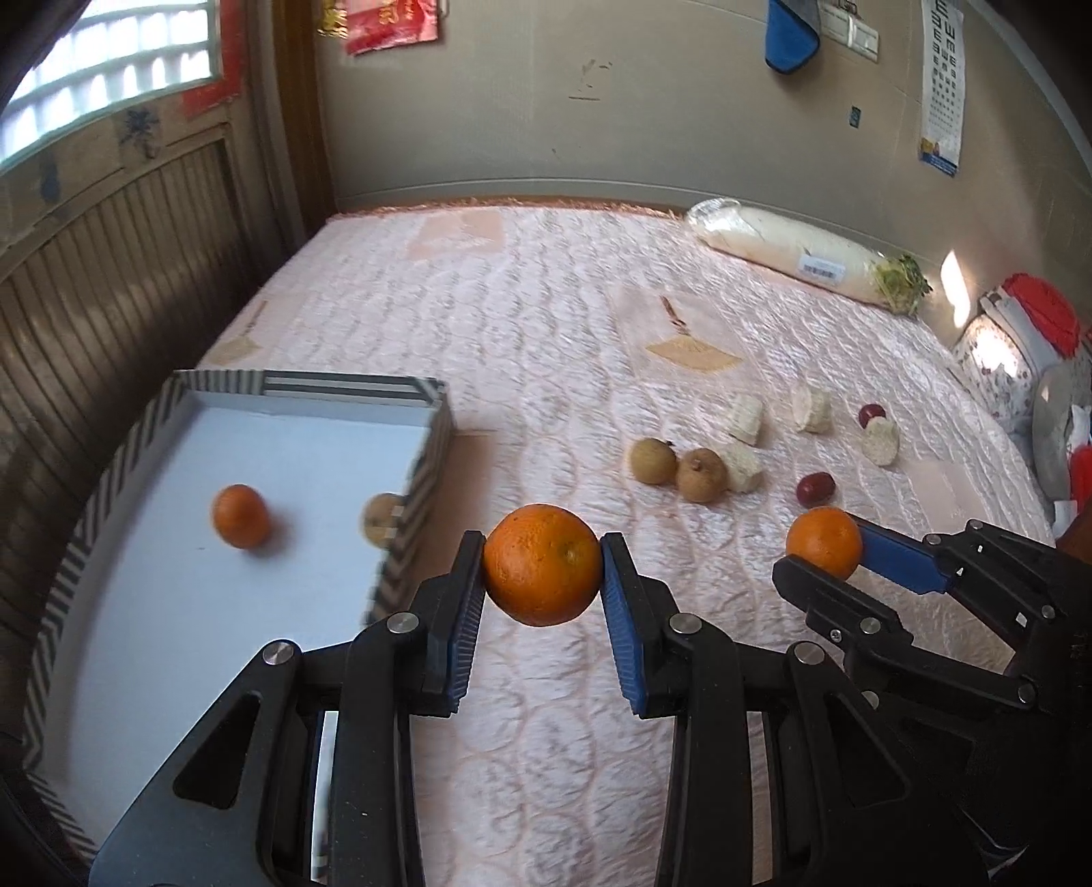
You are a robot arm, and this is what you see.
### Compared to 0.06 meters, is the large orange located at 540,559 wider?
A. No B. Yes
A. No

### Checking: how far is the large orange located at 540,559 from my camera right now?
A. 0.10 meters B. 0.06 meters
A. 0.10 meters

